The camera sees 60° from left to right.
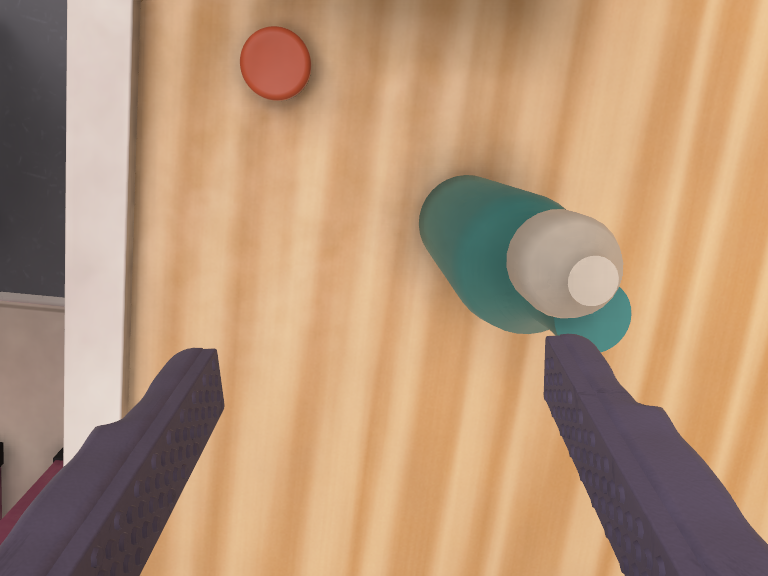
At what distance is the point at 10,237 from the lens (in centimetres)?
107.9

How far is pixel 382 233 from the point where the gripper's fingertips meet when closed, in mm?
302

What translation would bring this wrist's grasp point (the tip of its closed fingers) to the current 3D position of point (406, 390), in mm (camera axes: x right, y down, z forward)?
(17, 54, 323)

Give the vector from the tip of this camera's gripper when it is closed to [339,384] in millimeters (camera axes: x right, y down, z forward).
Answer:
(-32, 49, 319)

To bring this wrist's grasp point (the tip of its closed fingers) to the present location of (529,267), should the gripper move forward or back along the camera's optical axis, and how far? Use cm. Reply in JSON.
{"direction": "forward", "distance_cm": 2.6}

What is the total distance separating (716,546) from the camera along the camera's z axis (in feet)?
0.29

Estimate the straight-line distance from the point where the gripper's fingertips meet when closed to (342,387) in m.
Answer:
0.33

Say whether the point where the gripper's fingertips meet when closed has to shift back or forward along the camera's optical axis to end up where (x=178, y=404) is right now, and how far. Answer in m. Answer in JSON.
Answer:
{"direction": "back", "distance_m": 0.030}

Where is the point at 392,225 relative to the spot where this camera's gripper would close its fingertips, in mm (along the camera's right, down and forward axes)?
(7, -64, 295)

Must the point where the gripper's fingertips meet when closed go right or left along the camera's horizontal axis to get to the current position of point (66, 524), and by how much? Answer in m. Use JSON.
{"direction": "left", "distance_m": 0.047}

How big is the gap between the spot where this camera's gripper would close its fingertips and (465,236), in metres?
0.15

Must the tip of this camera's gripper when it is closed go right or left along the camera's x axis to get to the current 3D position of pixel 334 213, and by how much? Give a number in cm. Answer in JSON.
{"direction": "left", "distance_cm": 3.3}

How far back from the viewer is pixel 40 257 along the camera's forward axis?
3.570ft

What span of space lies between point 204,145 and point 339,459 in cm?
24.6

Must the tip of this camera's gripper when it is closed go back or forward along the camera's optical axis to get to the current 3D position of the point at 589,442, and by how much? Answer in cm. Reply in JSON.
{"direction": "back", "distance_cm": 4.3}

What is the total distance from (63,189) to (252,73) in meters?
0.79

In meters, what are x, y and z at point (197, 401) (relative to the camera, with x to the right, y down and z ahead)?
(-0.041, 0.025, 0.146)

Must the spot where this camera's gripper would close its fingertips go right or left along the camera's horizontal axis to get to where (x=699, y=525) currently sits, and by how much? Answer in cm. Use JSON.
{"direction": "right", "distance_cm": 4.5}

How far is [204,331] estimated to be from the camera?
1.550 feet

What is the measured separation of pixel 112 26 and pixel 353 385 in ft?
0.94
